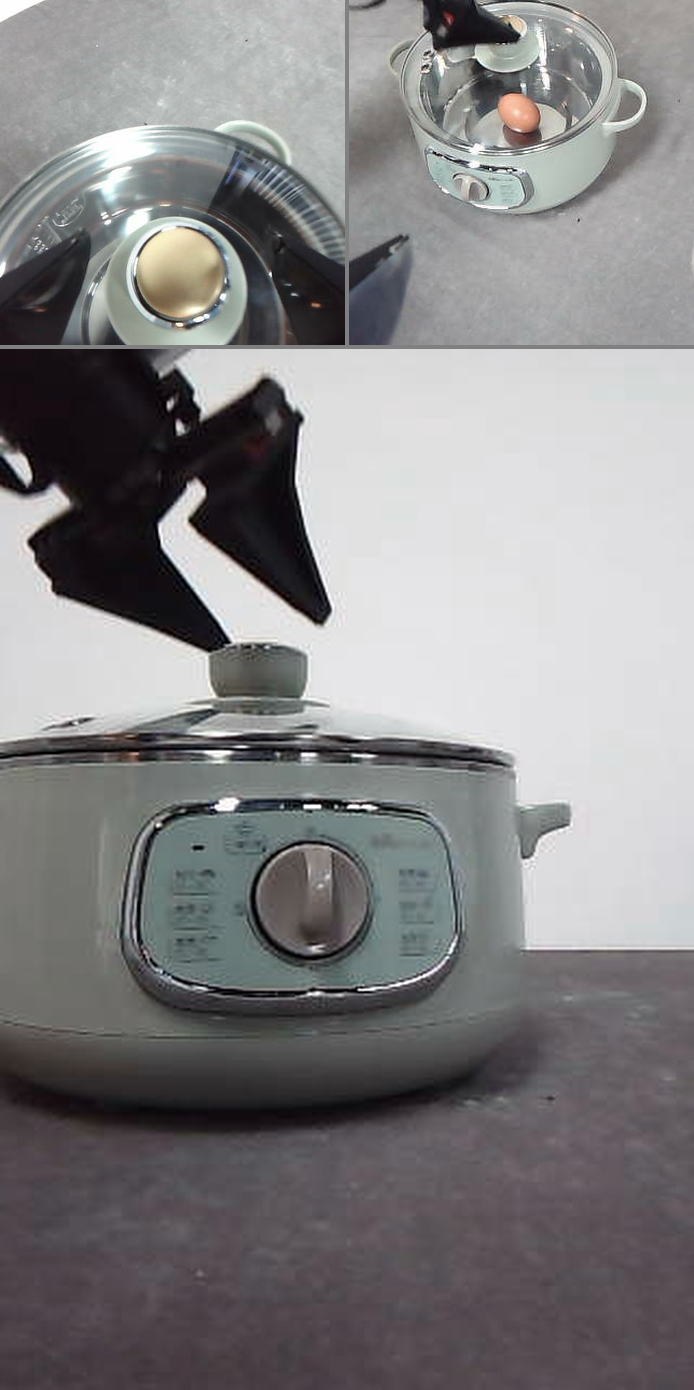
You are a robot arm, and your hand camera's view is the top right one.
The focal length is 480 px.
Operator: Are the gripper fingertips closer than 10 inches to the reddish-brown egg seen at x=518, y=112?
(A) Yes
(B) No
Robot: B
